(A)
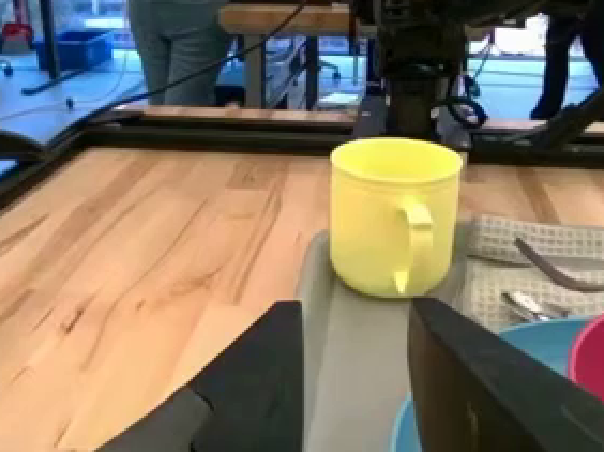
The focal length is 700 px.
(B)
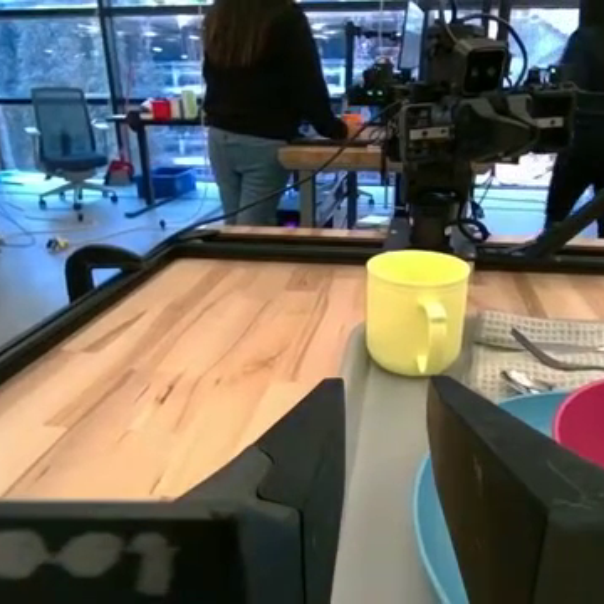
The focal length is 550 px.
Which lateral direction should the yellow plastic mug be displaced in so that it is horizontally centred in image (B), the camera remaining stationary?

left

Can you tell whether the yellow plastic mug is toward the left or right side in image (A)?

right

